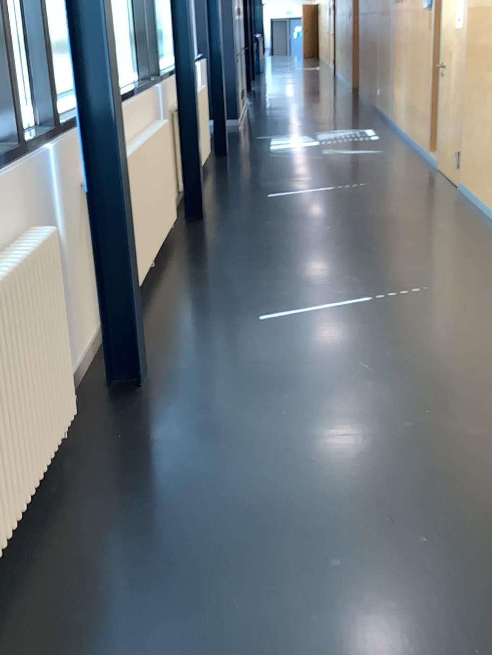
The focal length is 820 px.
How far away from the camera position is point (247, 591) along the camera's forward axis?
92.4 inches

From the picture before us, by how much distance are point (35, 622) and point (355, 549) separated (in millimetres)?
925

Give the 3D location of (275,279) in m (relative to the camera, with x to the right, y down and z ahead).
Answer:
(0.17, -0.29, 4.95)

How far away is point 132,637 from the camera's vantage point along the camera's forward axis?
86.5 inches

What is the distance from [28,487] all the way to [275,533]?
31.1 inches

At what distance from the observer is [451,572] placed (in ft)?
7.77

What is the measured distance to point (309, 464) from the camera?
2.97m

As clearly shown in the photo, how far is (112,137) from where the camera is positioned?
3.40 m

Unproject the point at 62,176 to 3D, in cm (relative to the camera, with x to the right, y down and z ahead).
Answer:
(-76, -63, 345)

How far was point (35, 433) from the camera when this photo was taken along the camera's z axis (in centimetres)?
270

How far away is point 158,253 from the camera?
196 inches

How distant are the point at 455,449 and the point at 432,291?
5.81 ft

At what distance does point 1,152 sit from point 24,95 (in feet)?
1.22

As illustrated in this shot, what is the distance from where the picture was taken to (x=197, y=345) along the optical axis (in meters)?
4.06

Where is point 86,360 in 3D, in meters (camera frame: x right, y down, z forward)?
(-0.68, 0.14, 3.56)

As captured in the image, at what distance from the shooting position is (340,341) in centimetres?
405

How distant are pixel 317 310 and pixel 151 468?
173cm
